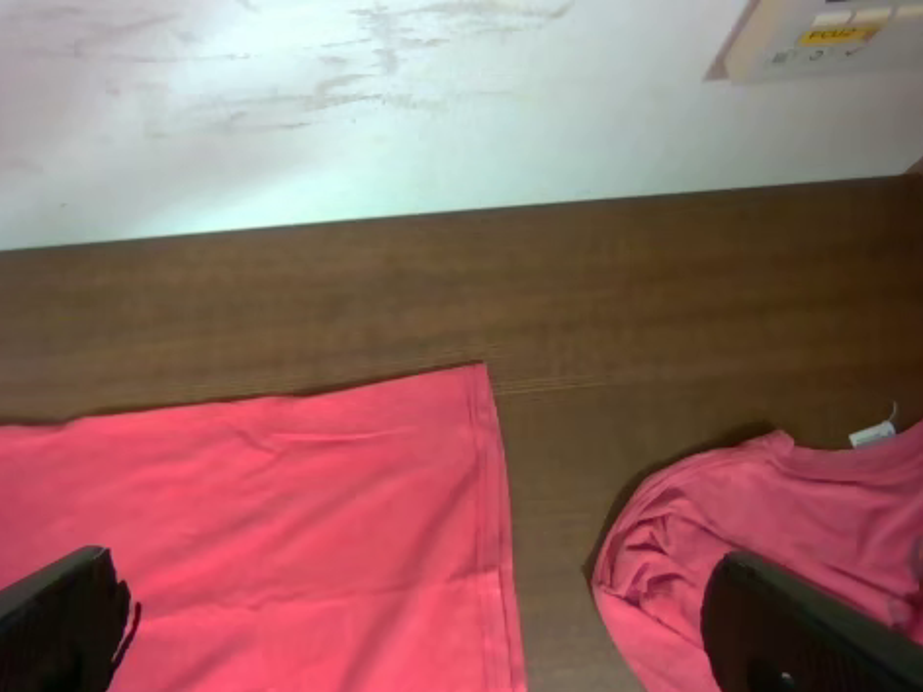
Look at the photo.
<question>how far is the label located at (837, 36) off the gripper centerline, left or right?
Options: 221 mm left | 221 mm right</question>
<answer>221 mm right</answer>
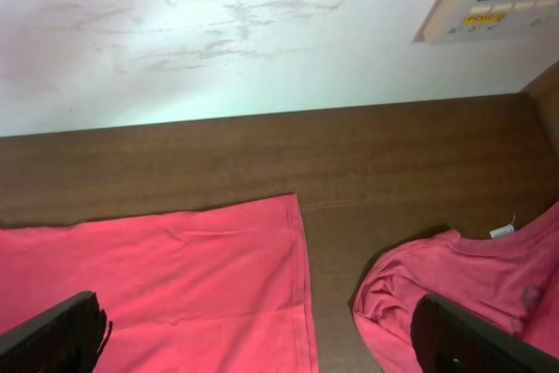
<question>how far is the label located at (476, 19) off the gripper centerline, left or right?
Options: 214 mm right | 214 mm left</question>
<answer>214 mm right</answer>
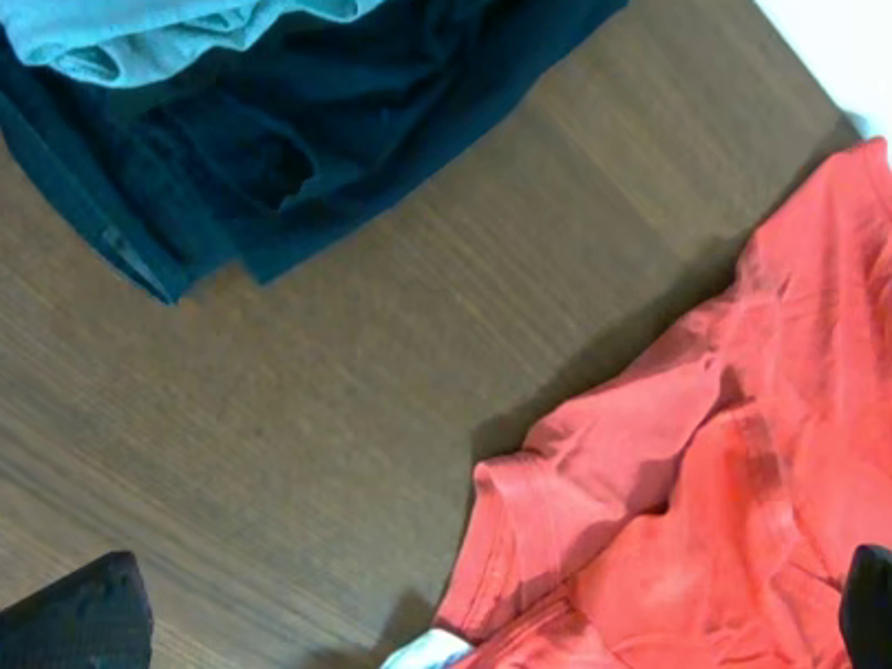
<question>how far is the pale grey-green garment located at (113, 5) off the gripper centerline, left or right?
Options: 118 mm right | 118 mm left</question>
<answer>118 mm left</answer>
